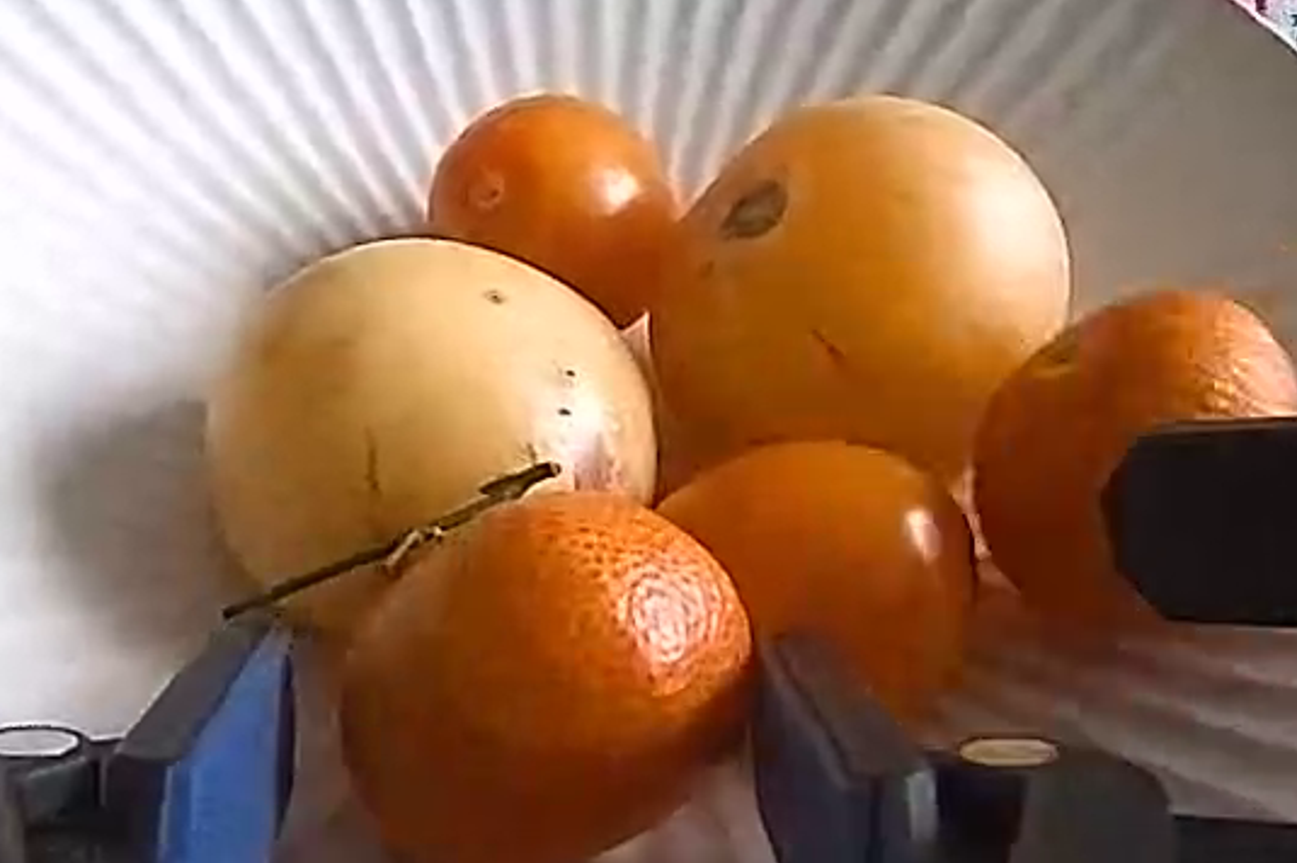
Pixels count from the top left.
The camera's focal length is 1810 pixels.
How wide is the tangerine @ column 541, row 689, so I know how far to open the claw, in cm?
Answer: 3.7cm
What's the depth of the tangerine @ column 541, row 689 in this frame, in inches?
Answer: 5.7in
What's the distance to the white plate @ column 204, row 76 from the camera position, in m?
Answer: 0.247m
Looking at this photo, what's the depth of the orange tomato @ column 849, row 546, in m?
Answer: 0.177m
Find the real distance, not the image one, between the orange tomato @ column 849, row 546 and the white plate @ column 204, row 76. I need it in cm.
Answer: 11.7cm
